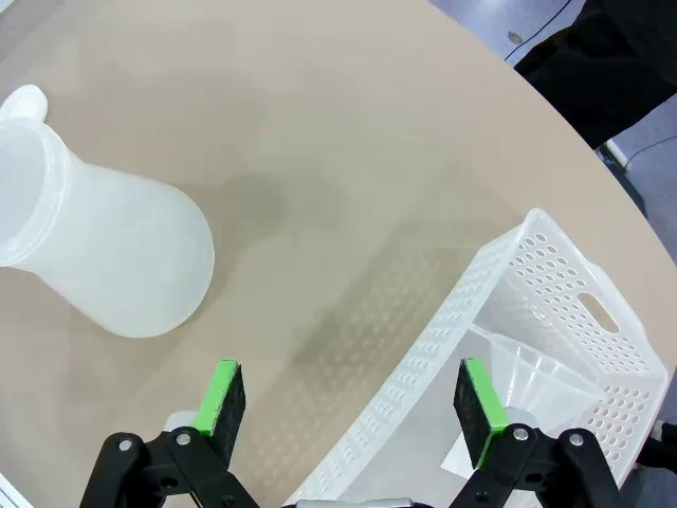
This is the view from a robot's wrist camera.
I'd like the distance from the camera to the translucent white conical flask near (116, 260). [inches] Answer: Approximately 5.3 in
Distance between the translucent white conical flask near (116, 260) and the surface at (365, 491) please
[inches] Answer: Approximately 9.2 in
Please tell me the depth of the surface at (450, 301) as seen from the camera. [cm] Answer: Approximately 26.2 cm
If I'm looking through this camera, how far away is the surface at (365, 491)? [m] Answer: Approximately 0.249 m
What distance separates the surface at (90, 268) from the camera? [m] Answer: Approximately 0.121 m
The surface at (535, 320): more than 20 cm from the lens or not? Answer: Yes
